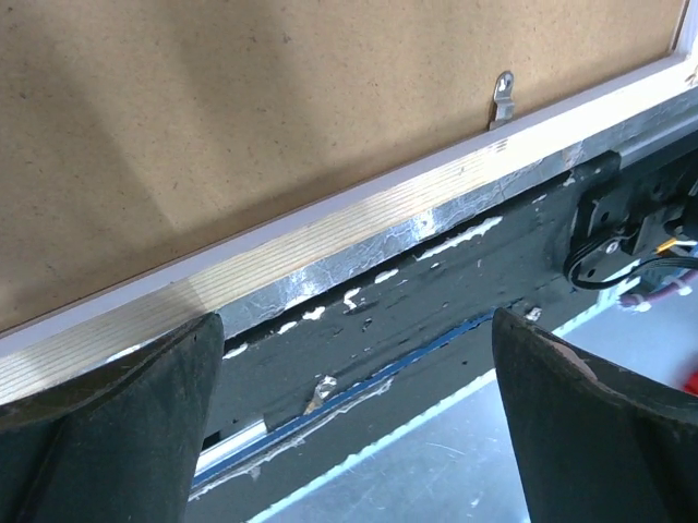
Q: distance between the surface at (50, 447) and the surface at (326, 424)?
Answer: 0.174 metres
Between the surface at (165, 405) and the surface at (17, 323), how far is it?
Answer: 0.062 metres
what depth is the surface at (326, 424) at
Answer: 0.230 metres
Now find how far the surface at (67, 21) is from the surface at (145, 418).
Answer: 0.088 metres
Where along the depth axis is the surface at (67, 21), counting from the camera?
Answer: 0.104 metres
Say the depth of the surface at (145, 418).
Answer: 0.097 metres
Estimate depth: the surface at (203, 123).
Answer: 0.130 metres
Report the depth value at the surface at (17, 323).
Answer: 0.134 metres
